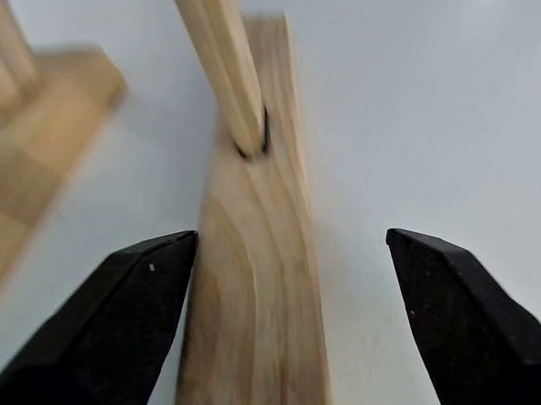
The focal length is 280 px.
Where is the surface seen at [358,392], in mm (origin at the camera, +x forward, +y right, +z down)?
(83, 28, 60)

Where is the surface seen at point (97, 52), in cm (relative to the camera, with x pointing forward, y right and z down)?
(16.8, -9.8, -8.5)

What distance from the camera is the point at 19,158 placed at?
128 mm

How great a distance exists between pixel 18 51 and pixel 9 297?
11.5 centimetres

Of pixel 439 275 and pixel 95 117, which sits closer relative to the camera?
pixel 439 275

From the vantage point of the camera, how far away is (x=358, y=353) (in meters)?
0.089

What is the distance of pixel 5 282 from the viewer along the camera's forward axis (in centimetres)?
12.0

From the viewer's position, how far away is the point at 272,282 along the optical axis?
8.4 cm

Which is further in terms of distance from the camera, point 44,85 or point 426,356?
point 44,85

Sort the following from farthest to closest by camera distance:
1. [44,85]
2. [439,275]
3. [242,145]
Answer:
[44,85] > [242,145] > [439,275]

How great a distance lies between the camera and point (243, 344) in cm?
7.6

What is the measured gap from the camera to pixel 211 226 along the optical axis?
0.320ft

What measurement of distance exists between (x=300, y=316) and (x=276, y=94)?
3.89 inches

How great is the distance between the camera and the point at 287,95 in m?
0.131

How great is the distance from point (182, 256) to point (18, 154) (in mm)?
98

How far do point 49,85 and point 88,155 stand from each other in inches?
1.48

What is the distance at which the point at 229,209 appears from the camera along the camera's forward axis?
0.099 meters

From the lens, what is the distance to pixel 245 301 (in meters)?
0.082

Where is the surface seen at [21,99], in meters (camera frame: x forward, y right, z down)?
(0.146, -0.124, -0.051)

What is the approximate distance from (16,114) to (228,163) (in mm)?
113

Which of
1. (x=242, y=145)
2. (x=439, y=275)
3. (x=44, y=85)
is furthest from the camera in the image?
(x=44, y=85)

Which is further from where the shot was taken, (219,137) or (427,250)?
(219,137)
